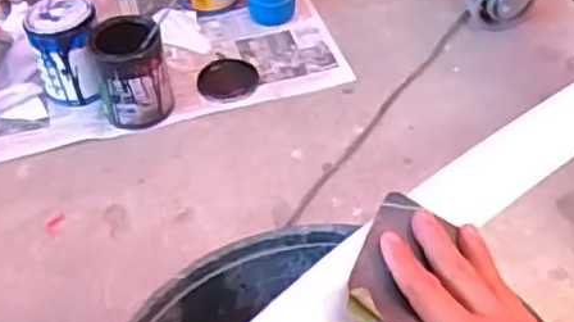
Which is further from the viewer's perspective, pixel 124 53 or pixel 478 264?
pixel 124 53

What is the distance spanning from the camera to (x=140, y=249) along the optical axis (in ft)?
3.106

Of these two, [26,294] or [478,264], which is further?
[26,294]

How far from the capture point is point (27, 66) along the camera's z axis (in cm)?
120.3

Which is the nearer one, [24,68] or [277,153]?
[277,153]

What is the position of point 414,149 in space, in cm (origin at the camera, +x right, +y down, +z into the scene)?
(17.2, -1.6, 102.8)

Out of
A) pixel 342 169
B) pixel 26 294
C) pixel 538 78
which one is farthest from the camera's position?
pixel 538 78

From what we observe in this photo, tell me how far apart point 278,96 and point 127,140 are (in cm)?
23.3

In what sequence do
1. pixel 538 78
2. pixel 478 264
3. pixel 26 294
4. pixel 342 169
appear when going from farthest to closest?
pixel 538 78 > pixel 342 169 > pixel 26 294 > pixel 478 264

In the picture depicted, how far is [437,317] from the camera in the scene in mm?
425

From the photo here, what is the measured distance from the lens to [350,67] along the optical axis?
1168 mm

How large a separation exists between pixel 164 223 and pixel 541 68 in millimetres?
598

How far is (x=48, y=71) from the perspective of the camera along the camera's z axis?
1.100m

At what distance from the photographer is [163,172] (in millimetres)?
1050

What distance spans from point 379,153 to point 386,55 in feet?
0.726

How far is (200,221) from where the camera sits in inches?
38.20

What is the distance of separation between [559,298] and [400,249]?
49.4cm

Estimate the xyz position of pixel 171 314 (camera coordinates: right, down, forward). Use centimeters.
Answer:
(-8.2, 10.8, 52.8)

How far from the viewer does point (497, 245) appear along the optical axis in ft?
2.994

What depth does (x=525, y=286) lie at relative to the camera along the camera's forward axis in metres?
0.886

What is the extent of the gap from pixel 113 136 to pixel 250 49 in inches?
10.57

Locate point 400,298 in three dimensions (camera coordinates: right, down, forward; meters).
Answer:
(0.066, 0.080, 0.443)

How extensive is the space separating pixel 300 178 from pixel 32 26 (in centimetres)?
43.9
